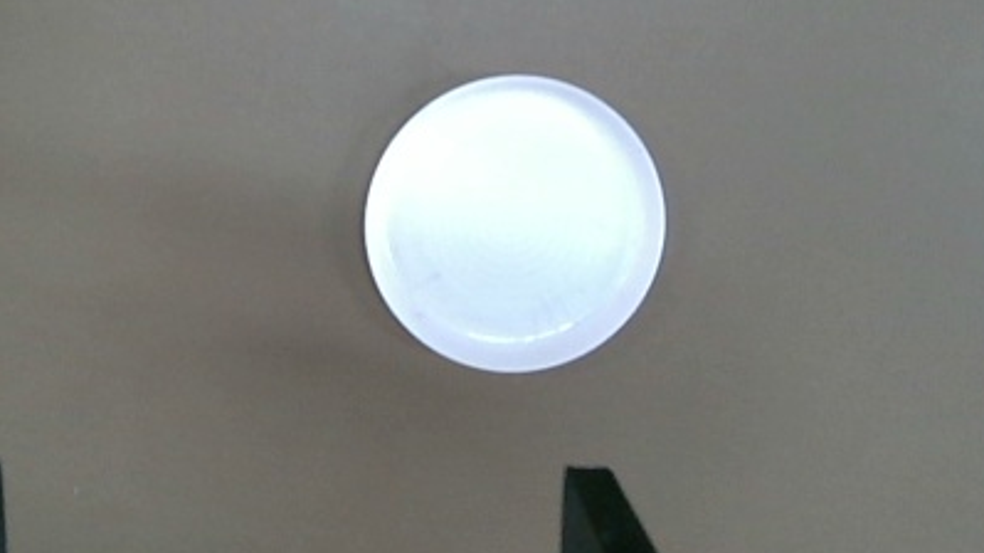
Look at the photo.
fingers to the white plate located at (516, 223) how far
449 mm from the fingertips.

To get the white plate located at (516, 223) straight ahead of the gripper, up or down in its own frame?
Shift down.

